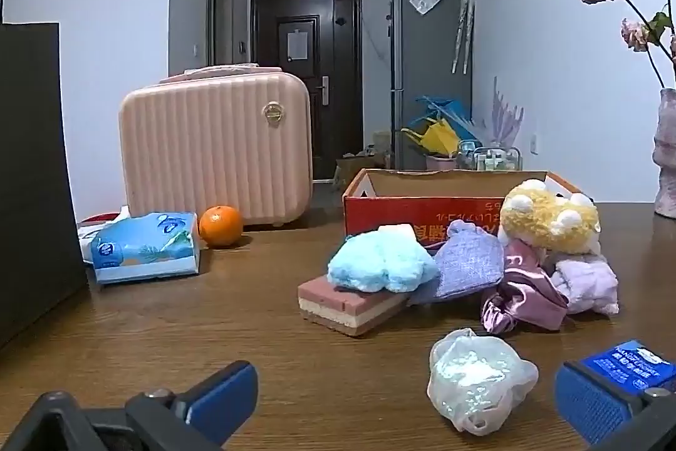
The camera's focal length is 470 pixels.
### Which would survive longer if the image were gradually cropped from the left: the blue tissue packet at (158, 244) or the pink layered sponge?
A) the blue tissue packet B) the pink layered sponge
B)

### Which direction, left or right, would a camera pan that heads toward the yellow plush?
A) left B) right
B)

### To set a cup down as far from the yellow plush as possible, which side of the image should it go on, left or right?
A) left B) right
A)

### If the blue tissue packet at (158, 244) were shoved sideways into the pink layered sponge, which side of the blue tissue packet at (158, 244) would take the hit, left or right, as the camera sees it?
A) left B) right
B)

